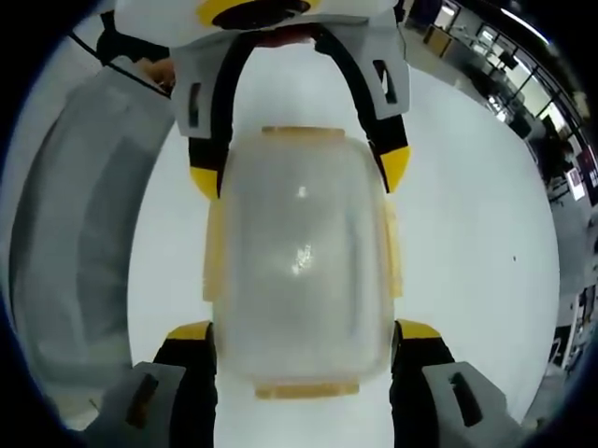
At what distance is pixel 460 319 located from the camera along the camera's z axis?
0.169m

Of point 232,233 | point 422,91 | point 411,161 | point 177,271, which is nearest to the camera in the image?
point 232,233

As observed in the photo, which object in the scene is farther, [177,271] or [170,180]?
[170,180]

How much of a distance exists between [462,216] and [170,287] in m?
0.369

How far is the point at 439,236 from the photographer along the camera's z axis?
197 millimetres

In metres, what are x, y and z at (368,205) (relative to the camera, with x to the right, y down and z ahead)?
(0.055, -0.019, 0.158)

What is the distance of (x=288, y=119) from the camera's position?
226 mm

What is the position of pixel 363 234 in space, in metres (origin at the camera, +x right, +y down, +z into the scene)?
(0.048, 0.005, 0.150)

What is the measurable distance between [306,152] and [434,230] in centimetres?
17.1

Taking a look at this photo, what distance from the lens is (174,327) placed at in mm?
151

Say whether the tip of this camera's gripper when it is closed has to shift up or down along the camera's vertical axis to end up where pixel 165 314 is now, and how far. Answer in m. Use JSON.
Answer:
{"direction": "down", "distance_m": 0.032}

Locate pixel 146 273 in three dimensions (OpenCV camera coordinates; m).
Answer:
(-0.170, 0.048, 0.163)

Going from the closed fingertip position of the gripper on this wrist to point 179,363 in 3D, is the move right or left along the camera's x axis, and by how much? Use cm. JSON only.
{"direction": "left", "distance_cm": 6.0}

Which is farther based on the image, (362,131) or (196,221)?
(362,131)

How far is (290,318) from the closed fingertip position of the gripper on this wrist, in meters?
0.021

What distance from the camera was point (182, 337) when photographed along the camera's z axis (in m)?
0.072

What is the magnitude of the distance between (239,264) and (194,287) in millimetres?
69

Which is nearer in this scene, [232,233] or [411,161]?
[232,233]

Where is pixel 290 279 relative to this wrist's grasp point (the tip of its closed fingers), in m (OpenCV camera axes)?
(-0.020, -0.019, 0.012)

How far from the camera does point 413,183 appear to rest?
214mm

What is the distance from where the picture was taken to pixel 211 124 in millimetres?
87

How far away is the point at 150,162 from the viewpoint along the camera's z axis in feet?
0.674

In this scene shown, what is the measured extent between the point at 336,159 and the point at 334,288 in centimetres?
10.9

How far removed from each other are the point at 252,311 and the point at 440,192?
0.260 m

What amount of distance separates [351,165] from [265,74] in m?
0.255

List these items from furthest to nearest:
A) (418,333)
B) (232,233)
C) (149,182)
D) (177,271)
(149,182), (177,271), (232,233), (418,333)

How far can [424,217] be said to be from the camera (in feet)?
0.662
